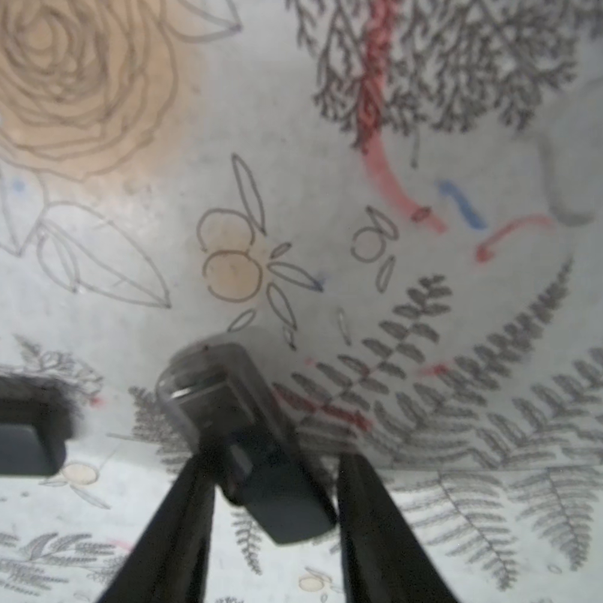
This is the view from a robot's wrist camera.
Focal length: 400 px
Check the wrist cam and decide if the hand goes up or down to aim at the dark usb flash drive @ (234, 417). Answer: Up.
